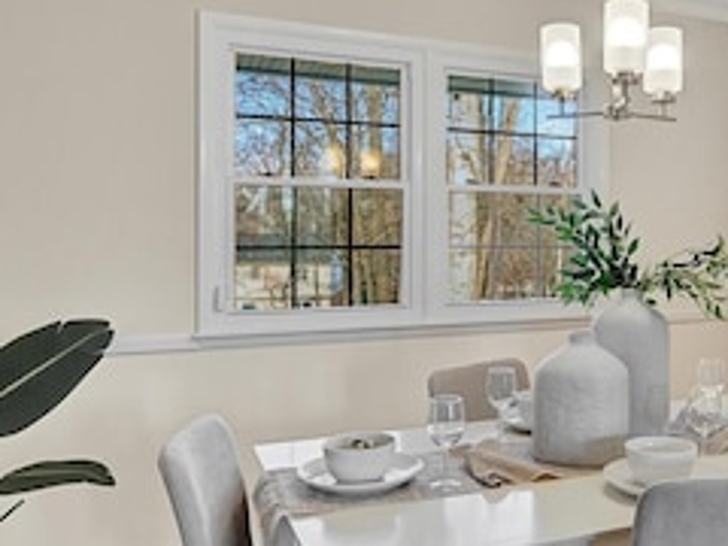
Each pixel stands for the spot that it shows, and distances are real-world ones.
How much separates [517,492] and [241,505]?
0.61 meters

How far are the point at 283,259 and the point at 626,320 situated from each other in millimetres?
1879

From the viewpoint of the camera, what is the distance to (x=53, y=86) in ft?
11.0

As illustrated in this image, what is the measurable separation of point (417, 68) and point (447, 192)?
55 cm

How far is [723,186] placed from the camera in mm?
4106

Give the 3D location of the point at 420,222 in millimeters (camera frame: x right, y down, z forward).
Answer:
(268, -221, 3713)

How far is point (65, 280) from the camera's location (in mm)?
3372

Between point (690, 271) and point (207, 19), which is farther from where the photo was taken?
point (207, 19)

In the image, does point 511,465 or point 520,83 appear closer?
point 511,465

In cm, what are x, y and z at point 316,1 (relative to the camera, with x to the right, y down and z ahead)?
(-16, -111, 357)

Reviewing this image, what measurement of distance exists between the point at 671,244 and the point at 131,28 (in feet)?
8.42

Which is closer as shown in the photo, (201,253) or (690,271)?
(690,271)

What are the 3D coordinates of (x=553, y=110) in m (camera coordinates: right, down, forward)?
(0.91, -0.78, 3.91)

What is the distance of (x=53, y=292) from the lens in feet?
11.0

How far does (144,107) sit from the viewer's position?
3424 mm

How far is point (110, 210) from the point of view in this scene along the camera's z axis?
3.41m

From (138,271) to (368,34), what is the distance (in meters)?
1.30

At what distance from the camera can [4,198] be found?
3321 mm

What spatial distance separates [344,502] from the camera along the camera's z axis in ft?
6.03

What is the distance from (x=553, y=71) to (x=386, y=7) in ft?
5.11

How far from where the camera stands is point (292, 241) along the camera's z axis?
3652 mm
